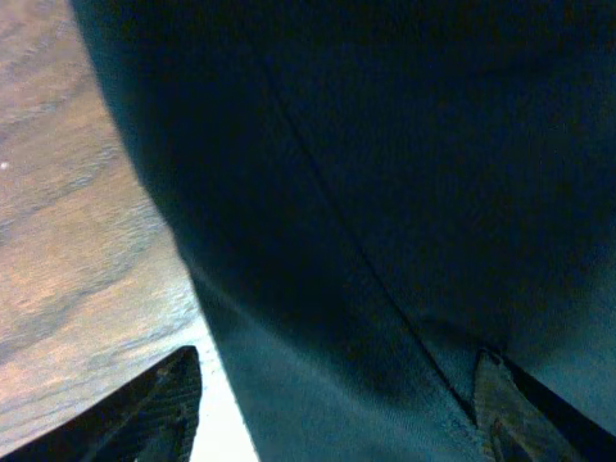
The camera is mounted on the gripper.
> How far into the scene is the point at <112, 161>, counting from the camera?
107 mm.
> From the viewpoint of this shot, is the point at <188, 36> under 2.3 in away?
No.
